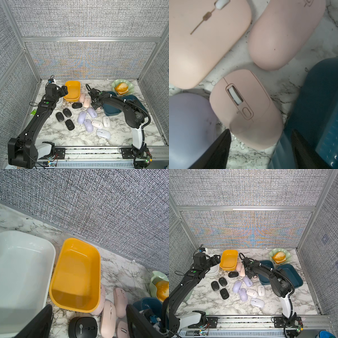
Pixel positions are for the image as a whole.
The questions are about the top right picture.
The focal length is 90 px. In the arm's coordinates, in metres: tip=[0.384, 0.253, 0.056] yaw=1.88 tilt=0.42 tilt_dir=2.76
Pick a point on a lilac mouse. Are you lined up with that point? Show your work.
Lilac mouse: at (178, 131)
Going straight down, the gripper lands at: (255, 117)
Offset right in the image: about -0.079 m
Offset up in the image: about 0.006 m, ignoring height (the point only appears below the landing spot because of the viewpoint)
Image right, in the arm's axes = (cos(yaw), sin(yaw)) = (cos(1.88), sin(1.88)) = (-0.304, 0.953)
Image up, in the arm's axes = (-sin(yaw), cos(yaw)) = (-0.953, -0.304)
Move = offset right * image right + offset up * image up = -0.079 * (-0.304, 0.953) + 0.006 * (-0.953, -0.304) = (0.018, -0.077) m
New position = tip + move = (0.384, 0.253) + (0.018, -0.077) = (0.402, 0.176) m
Length of the move = sqrt(0.018^2 + (-0.077)^2) = 0.079 m
Lined up (within 0.02 m)? 0.079 >= 0.02, so no
